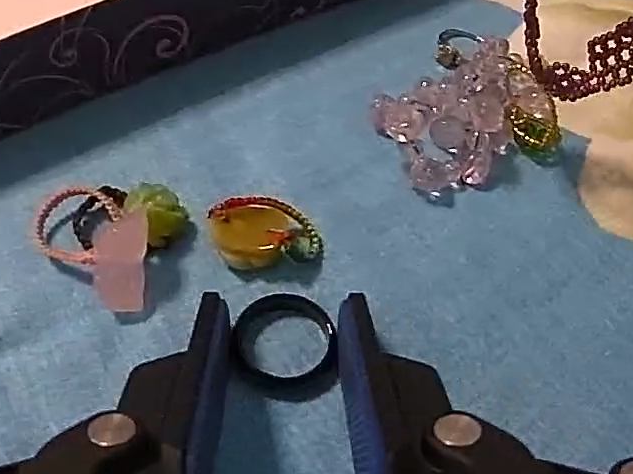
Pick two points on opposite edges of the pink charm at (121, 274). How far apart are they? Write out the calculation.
Physical size ≈ 2.1 cm
Endpoints: (121, 216), (121, 312)
Apparent size = 312 - 216 = 96 px
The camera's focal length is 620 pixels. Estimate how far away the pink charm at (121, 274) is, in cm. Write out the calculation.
Distance = focal length · physical size / apparent size = 620 · 2.1 / 96 = 13.6 cm
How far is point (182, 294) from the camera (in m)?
0.134
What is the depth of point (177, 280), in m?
0.136
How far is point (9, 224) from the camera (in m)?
0.143
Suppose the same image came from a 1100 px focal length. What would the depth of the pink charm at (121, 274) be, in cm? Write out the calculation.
Distance = focal length · physical size / apparent size = 1100 · 2.1 / 96 = 24.1 cm
